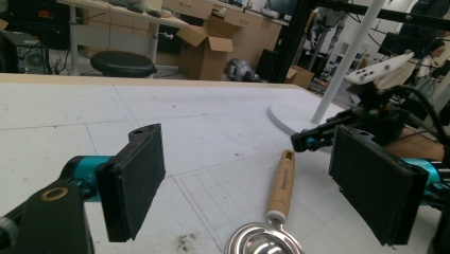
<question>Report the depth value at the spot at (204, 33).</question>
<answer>I'd estimate 236 cm.</answer>
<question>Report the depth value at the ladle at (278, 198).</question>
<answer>I'd estimate 24 cm.</answer>
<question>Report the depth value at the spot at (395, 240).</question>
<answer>I'd estimate 7 cm.</answer>
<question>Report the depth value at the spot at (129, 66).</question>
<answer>I'd estimate 115 cm.</answer>
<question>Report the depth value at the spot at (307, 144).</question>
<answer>I'd estimate 33 cm.</answer>
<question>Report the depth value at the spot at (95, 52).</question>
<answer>I'd estimate 187 cm.</answer>
